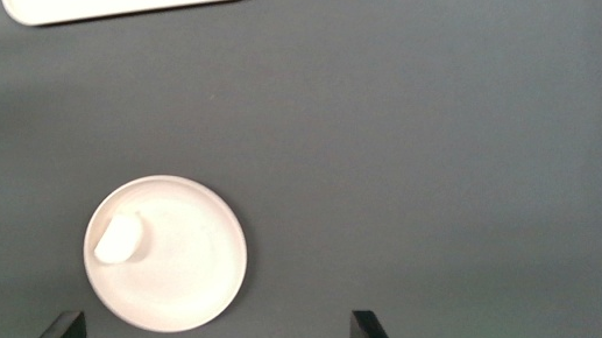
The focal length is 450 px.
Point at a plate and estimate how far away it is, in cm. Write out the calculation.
Position in the image: (165, 254)
Opposite edges: (84, 254), (246, 254)
Size in pixels = 246 - 84 = 162 px
True size ≈ 20.4 cm
Distance from the camera = focal length · true size / size in pixels = 450 · 20.4 / 162 = 56.7 cm
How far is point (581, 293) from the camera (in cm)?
56.4
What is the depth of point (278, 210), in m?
0.558
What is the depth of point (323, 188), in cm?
55.2
